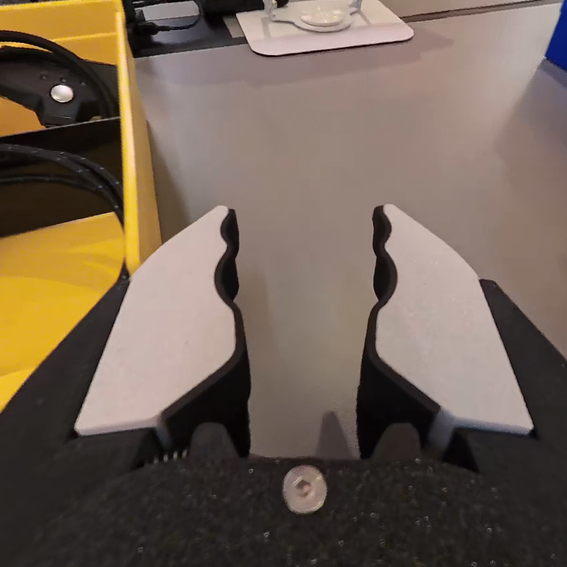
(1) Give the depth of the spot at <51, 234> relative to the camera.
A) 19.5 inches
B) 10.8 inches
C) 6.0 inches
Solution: B)
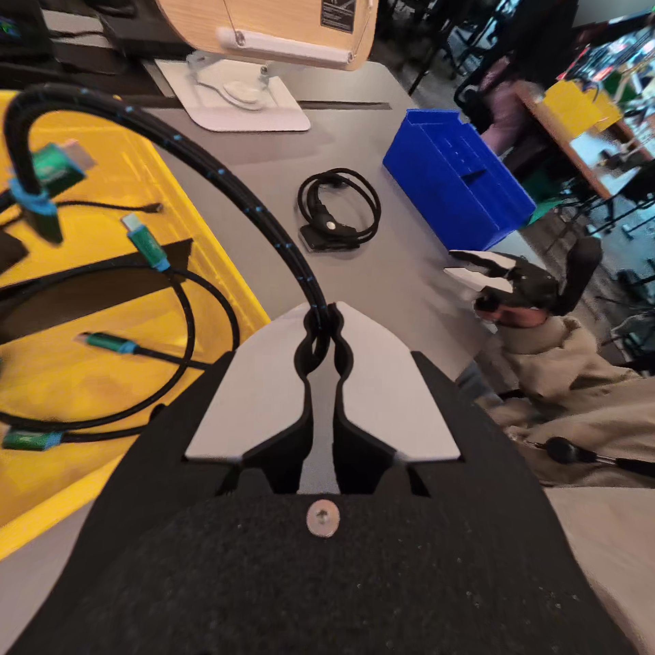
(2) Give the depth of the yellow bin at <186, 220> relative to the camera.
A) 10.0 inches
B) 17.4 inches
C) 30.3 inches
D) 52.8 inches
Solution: A)
